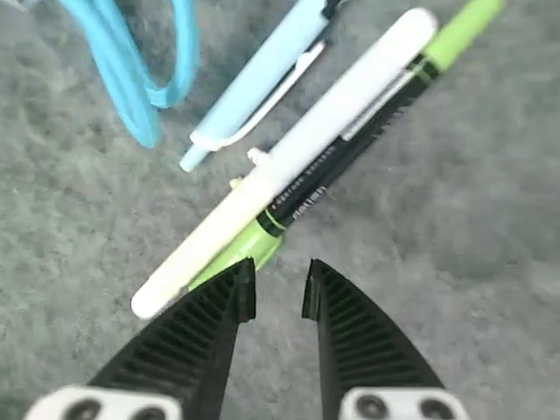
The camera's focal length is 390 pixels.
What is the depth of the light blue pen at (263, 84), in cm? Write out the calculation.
Physical size ≈ 1.5 cm
Edge pixels: (243, 68), (280, 98)
Size in pixels = √((280 - 243)² + (98 - 68)²) = 48 px
Depth = focal length × physical size / size in pixels = 390 × 1.5 / 48 = 12.2 cm
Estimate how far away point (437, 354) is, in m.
0.167
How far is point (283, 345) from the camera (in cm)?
16.6
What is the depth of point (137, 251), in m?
0.151
